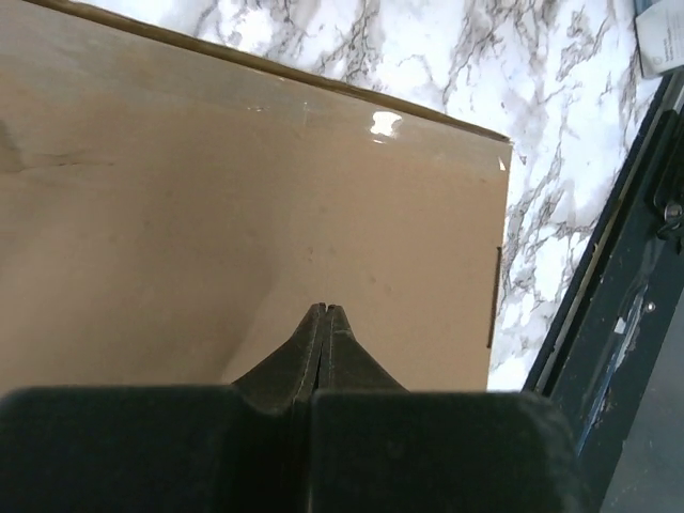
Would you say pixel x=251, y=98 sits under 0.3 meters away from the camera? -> Yes.
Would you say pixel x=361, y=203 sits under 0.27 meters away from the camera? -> Yes.
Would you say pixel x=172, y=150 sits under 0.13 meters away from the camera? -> No.
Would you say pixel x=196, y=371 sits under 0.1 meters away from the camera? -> No.
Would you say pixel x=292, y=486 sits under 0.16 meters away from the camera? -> Yes.
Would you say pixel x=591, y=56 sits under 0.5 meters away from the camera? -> Yes.
